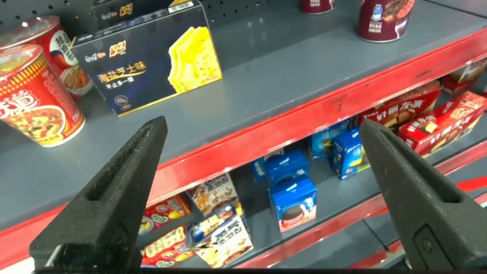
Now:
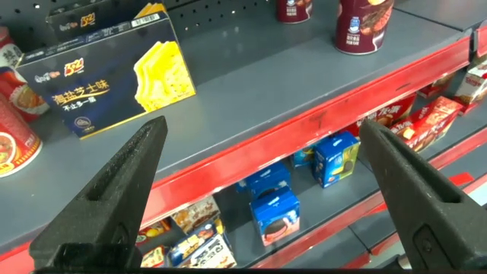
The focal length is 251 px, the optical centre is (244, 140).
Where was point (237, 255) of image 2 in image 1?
[253, 238]
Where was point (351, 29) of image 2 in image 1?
[374, 17]
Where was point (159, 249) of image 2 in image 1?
[181, 228]
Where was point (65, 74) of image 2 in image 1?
[110, 55]
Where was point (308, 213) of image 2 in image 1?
[324, 202]
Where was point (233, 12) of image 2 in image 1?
[257, 4]
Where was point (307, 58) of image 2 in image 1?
[329, 46]
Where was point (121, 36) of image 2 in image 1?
[159, 21]
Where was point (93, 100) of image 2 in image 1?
[132, 79]
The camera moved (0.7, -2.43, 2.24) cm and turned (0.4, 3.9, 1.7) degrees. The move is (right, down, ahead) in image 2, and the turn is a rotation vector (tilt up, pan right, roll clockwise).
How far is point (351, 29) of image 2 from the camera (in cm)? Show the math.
In image 1: (374, 17)
Lens distortion: small
Corrected for the turn = (374, 17) rotated by (-0.4, -3.9, -1.7) degrees = (349, 20)
Disparity in y = 20 - 29 = -9 px, too small to triangulate
Depth by eye ~ 33.3 cm
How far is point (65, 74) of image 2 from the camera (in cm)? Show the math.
In image 1: (110, 55)
Lens distortion: small
Corrected for the turn = (110, 55) rotated by (-0.4, -3.9, -1.7) degrees = (85, 58)
Disparity in x = 85 - 65 = 20 px
Pixels from centre = 85 - 244 = -159 px
Depth = (focal length * move right - pixels from centre * move ahead) / disparity = (251 * 0.7 - (-159) * 2.24) / 20 = (175.7 - (-356.16)) / 20 = 531.86 / 20 = 26.6 cm
